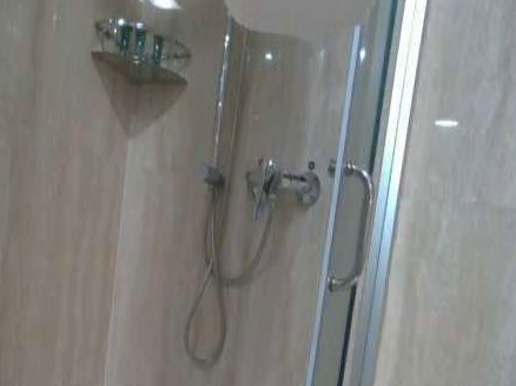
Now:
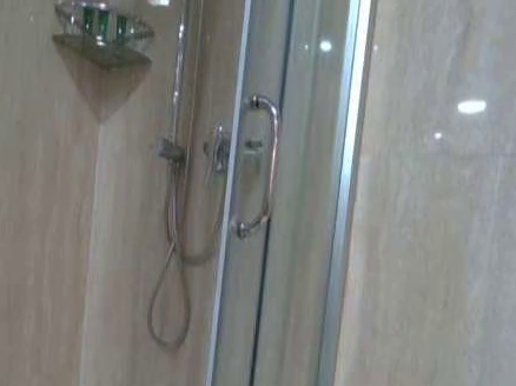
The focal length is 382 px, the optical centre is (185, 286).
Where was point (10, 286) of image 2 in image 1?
[47, 302]
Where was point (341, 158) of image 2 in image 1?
[384, 199]
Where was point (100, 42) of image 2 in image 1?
[137, 61]
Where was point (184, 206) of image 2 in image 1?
[221, 228]
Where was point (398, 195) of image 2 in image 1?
[437, 238]
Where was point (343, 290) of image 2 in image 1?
[382, 320]
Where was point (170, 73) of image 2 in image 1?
[206, 96]
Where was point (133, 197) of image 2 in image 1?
[165, 214]
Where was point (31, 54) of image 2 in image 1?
[72, 70]
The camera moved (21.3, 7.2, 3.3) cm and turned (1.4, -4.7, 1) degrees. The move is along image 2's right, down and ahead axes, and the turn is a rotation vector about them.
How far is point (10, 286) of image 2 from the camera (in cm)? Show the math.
Match in image 1: (47, 302)
Lens distortion: small
With the camera's turn undone = (47, 302) rotated by (-1.4, 4.7, -1) degrees = (82, 313)
Disparity in x = 82 − 10 = 72 px
Pixels from centre = 82 − 185 = -103 px
Depth = (focal length × move right − pixels from centre × move ahead) / disparity = (382 × 21.3 − (-103) × 3.3) / 72 = (8136.6 − (-339.9)) / 72 = 8476.5 / 72 = 117.7 cm
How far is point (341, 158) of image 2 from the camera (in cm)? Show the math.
Match in image 1: (384, 199)
Lens distortion: small, but non-square pixels can throw off triangulation
Estimated depth ≈ 88.1 cm
